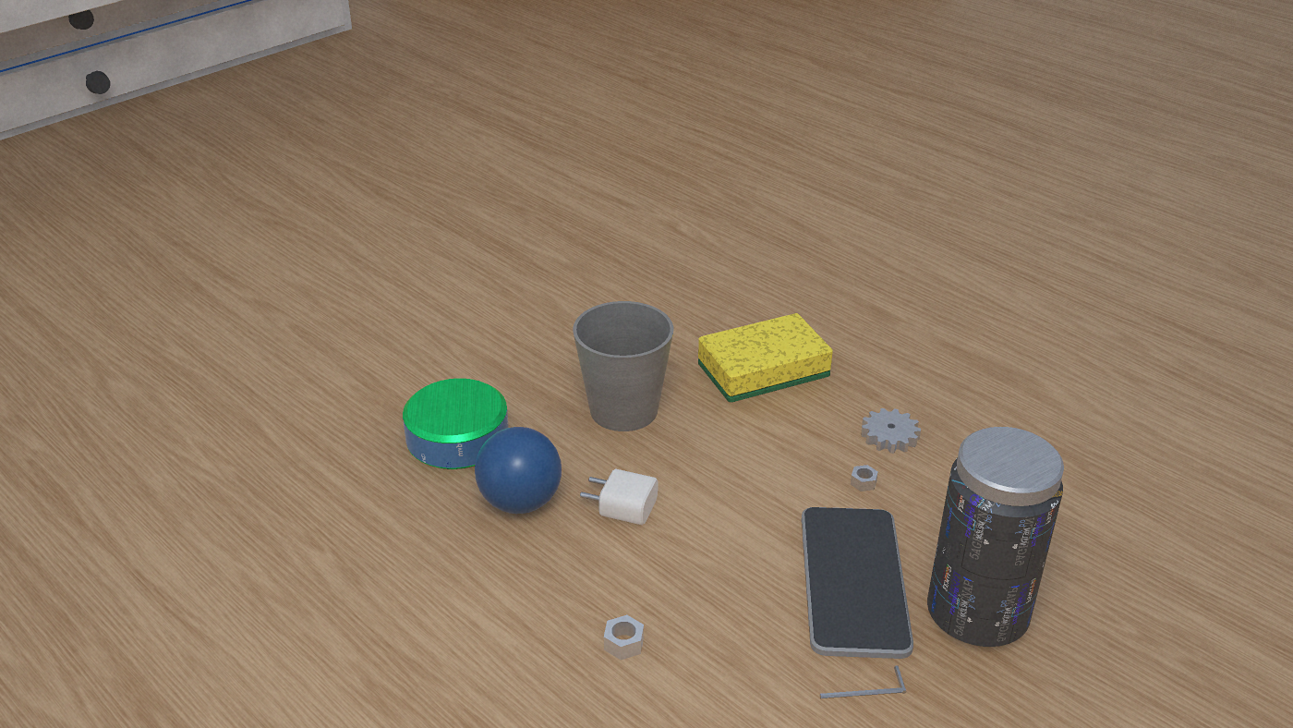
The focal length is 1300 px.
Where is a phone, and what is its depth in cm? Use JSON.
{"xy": [854, 584], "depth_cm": 93.7}
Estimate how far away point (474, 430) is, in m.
1.04
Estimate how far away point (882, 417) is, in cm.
109.4
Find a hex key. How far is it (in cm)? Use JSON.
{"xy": [870, 692], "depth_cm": 86.3}
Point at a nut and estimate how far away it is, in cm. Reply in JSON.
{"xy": [867, 479], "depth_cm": 102.7}
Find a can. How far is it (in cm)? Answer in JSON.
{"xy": [453, 421], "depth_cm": 104.6}
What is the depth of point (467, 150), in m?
1.52
